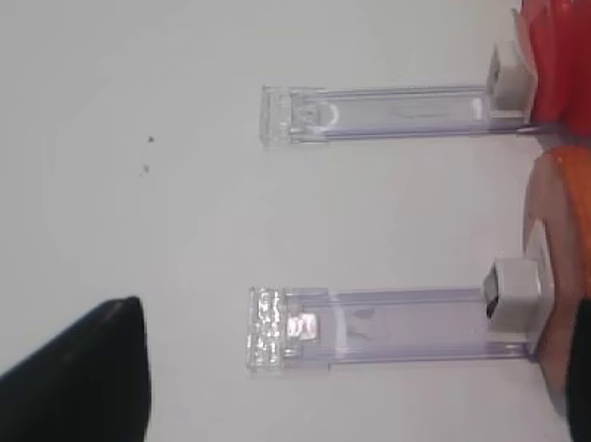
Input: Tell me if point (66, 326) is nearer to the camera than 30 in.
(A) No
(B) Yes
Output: B
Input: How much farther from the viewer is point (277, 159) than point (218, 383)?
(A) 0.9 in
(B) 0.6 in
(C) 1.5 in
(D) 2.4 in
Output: D
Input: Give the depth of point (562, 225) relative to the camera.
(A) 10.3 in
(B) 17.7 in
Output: A
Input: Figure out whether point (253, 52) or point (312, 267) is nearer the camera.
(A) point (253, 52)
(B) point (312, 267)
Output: B
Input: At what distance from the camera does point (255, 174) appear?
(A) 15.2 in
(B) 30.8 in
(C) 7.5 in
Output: A
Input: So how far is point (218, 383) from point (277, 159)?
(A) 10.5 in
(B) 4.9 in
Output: B
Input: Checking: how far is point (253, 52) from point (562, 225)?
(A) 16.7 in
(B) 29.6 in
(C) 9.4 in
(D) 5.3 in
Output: C
